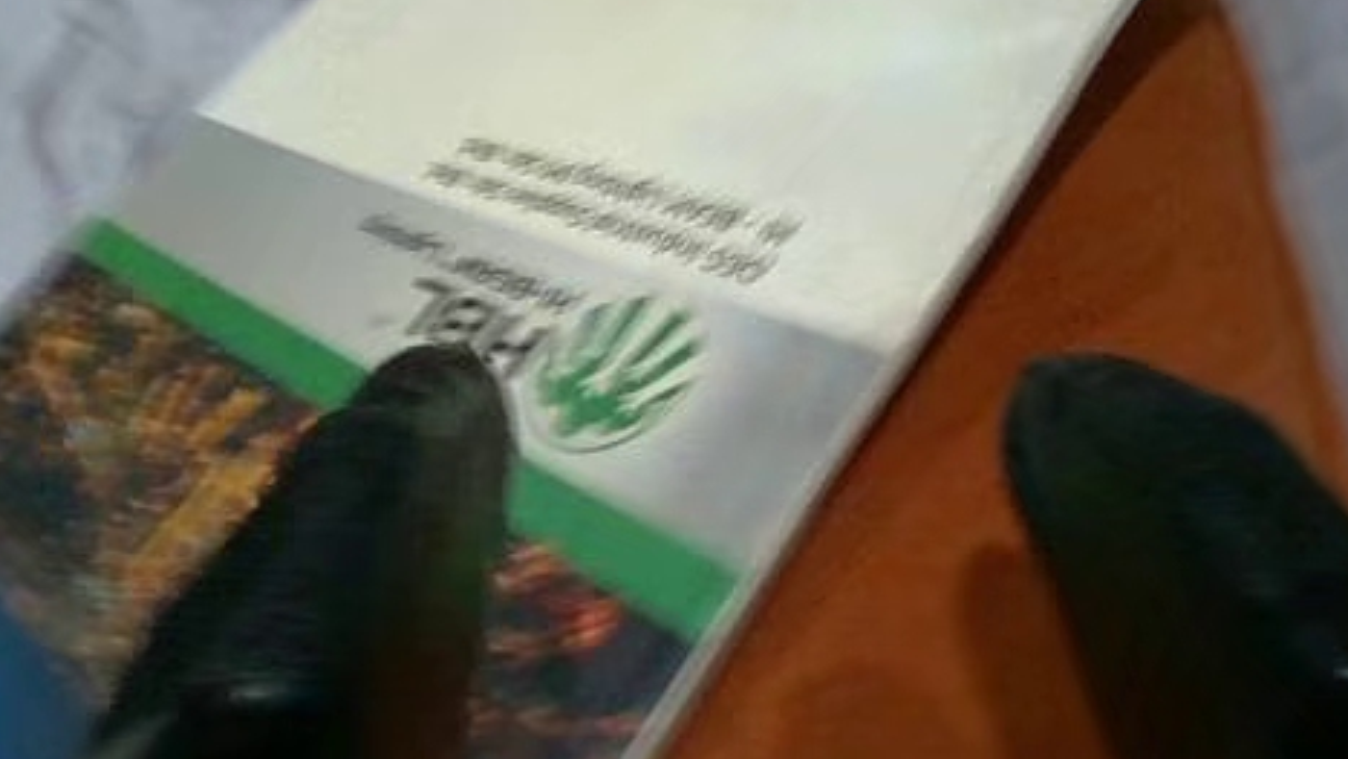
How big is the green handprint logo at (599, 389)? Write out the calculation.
Physical size ≈ 2.5 cm
Endpoints: (551, 438), (679, 310)
Apparent size = sqrt((679 - 551)^2 + (438 - 310)^2) = 181 px
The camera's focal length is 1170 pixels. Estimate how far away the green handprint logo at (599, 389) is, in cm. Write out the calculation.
Depth = focal length * physical size / apparent size = 1170 * 2.5 / 181 = 16.2 cm
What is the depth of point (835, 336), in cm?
14.9
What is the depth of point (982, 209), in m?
0.151
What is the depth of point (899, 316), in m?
0.147
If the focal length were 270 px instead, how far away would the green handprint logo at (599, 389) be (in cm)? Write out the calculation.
Depth = focal length * physical size / apparent size = 270 * 2.5 / 181 = 3.7 cm
